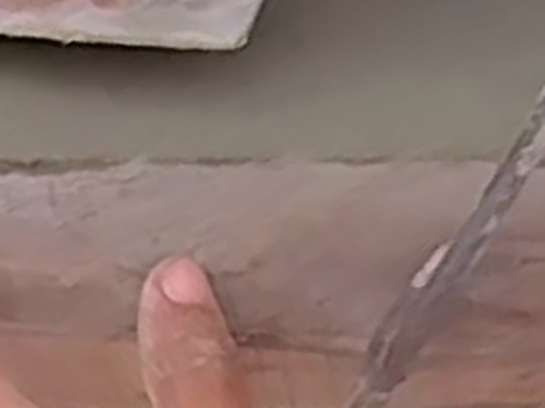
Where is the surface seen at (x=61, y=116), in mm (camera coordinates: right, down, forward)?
(-49, -20, 293)

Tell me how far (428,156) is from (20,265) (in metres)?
0.105

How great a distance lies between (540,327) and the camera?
0.329 metres

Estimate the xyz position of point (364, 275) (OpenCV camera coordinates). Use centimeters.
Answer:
(2.3, 1.8, 31.7)

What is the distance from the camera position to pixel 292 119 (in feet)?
0.969

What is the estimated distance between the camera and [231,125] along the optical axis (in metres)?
0.294

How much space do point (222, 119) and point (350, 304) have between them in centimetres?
6.2

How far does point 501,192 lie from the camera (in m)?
0.228

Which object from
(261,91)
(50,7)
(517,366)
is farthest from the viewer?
(517,366)

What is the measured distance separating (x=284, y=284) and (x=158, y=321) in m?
0.037

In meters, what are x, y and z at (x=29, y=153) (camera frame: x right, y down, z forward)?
(-0.056, -0.012, 0.291)

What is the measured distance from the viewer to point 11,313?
1.081 feet

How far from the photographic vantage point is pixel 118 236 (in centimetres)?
30.8

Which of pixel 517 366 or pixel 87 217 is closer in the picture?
pixel 87 217

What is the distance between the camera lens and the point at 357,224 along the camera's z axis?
30.5cm

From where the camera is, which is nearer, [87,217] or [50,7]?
[50,7]

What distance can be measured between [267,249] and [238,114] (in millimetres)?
37

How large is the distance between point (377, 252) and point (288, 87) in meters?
0.046

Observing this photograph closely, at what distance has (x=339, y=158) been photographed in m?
0.289

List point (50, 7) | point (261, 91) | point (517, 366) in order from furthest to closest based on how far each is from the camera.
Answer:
point (517, 366) → point (261, 91) → point (50, 7)

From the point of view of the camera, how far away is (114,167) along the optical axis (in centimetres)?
29.2
